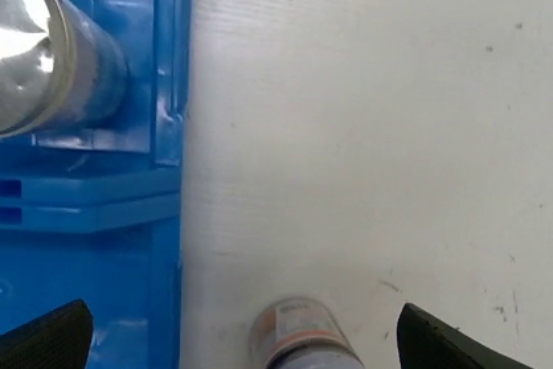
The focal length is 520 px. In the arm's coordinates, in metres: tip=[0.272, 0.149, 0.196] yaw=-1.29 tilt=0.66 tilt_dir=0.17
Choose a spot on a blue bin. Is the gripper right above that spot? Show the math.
Blue bin: at (33, 197)
Where the gripper would land: (229, 217)
Error right in the image ≈ -0.080 m
Error up in the image ≈ 0.025 m
Image right, in the arm's axes = (cos(yaw), sin(yaw)) = (cos(-1.29), sin(-1.29)) = (0.277, -0.961)
Image up, in the arm's axes = (-sin(yaw), cos(yaw)) = (0.961, 0.277)
Move = error right * image right + error up * image up = -0.080 * (0.277, -0.961) + 0.025 * (0.961, 0.277) = (0.002, 0.084) m
Target = tip + move = (0.272, 0.149) + (0.002, 0.084) = (0.274, 0.233) m
Length of the move = sqrt(0.002^2 + 0.084^2) = 0.084 m
Lined up (within 0.02 m)? 0.084 >= 0.02, so no
